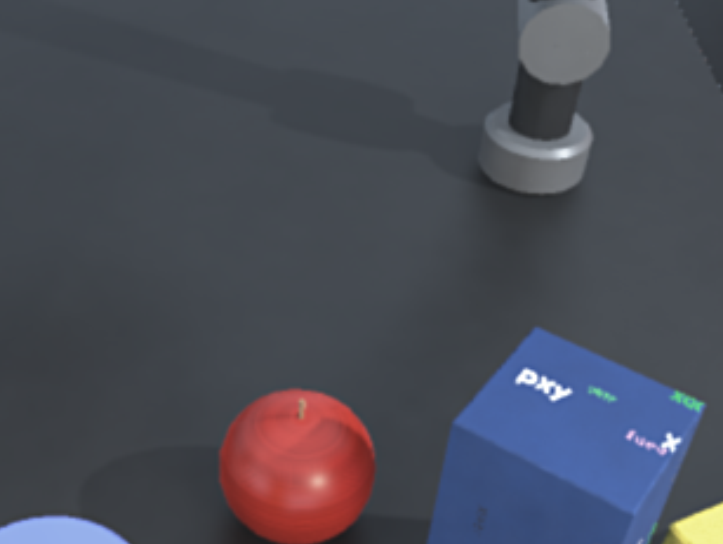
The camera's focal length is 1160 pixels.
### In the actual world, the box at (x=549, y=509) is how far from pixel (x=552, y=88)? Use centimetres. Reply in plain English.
About 37.7 centimeters apart.

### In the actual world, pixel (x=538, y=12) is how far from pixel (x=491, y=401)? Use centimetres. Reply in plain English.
About 33.5 centimeters apart.

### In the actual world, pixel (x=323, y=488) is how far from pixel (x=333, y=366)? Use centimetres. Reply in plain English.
About 14.3 centimeters apart.

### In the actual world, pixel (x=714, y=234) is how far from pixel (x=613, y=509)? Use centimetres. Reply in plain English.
About 39.2 centimeters apart.

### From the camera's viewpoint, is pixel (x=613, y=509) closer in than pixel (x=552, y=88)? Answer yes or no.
yes

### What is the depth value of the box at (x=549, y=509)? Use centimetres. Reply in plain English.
Maybe 42.9 centimeters.

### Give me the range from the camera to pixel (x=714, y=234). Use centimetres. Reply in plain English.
The depth is 76.4 centimeters.

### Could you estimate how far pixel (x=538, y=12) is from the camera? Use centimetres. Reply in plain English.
Looks like 70.6 centimeters.

